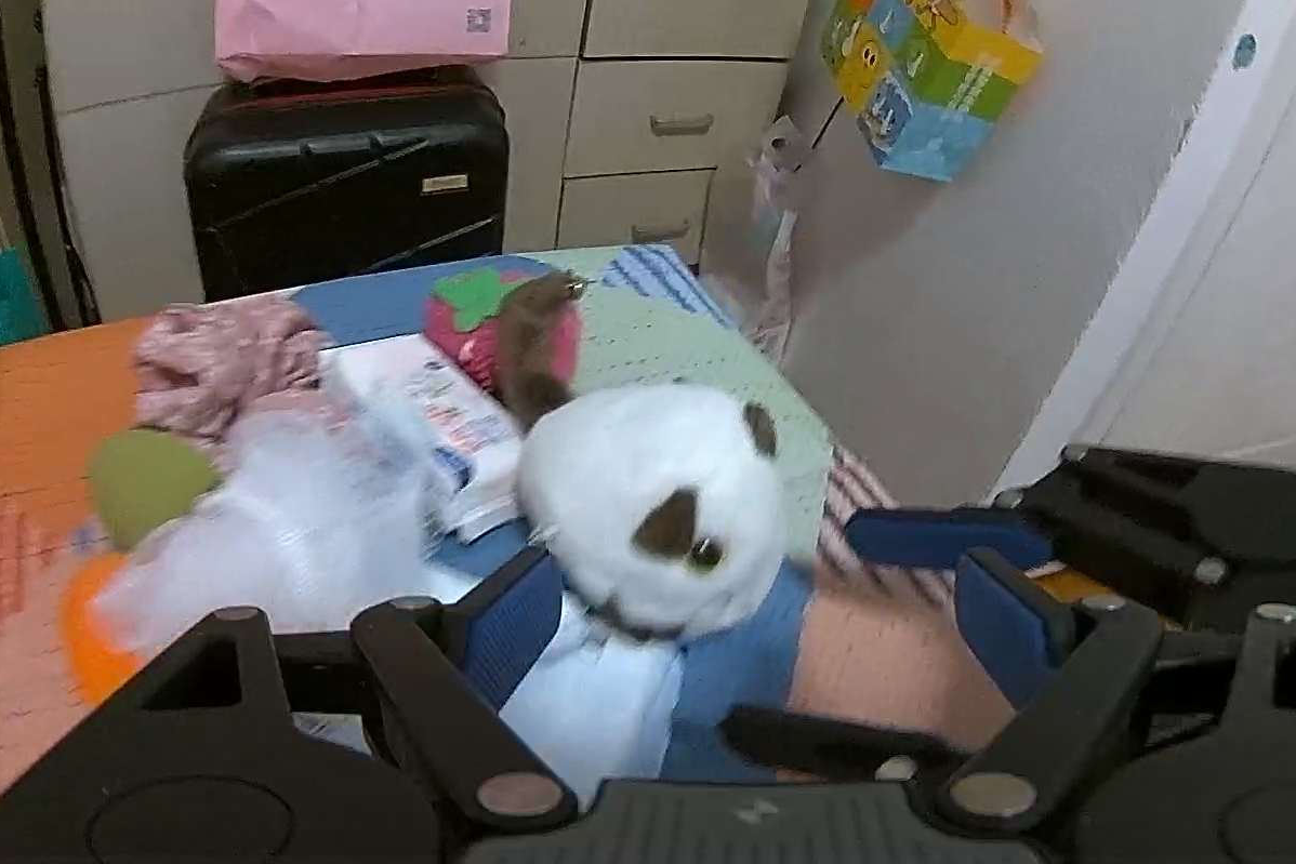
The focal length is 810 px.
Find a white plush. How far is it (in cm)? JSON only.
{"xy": [600, 463], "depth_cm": 20.6}
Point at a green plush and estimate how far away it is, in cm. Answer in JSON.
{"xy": [144, 478], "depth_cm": 18.7}
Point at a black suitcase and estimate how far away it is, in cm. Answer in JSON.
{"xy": [360, 175], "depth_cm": 72.3}
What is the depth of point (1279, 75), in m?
0.626
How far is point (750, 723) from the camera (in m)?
0.169
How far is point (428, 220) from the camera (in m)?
0.790
